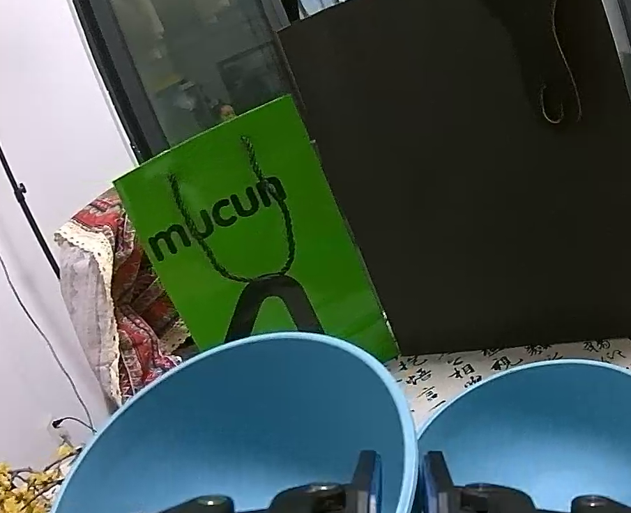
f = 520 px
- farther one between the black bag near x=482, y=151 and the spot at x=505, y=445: The black bag near x=482, y=151.
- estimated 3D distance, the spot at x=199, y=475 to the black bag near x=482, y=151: 30.1 cm.
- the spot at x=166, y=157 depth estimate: 43.4 cm.
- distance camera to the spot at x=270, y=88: 191.7 cm.
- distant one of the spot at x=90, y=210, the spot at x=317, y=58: The spot at x=90, y=210.
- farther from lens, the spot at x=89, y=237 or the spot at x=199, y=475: The spot at x=89, y=237.
